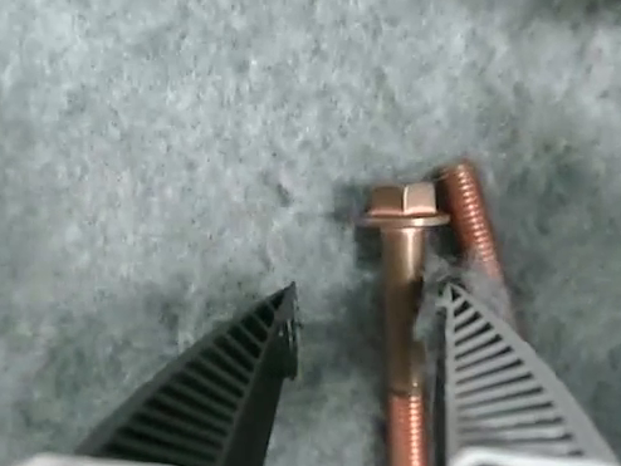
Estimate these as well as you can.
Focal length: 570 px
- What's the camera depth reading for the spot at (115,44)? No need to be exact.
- about 144 millimetres
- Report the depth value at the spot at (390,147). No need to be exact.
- about 133 millimetres
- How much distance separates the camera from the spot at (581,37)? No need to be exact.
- about 127 millimetres
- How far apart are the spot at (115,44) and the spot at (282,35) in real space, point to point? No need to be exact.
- about 43 millimetres
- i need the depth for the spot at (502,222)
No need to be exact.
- about 129 millimetres
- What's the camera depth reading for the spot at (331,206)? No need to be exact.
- about 135 millimetres
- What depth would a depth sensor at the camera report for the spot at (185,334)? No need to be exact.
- about 140 millimetres
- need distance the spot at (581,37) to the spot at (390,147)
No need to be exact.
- about 49 millimetres
